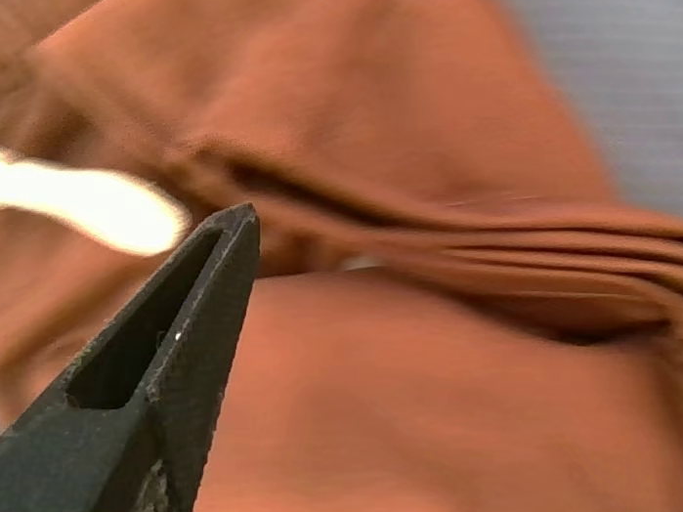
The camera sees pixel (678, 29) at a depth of 244 mm.
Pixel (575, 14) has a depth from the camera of 254 mm.
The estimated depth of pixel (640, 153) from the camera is 229 mm.
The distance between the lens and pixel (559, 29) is 253 mm.
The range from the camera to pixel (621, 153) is 232 mm.
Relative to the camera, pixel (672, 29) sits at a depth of 245 mm.
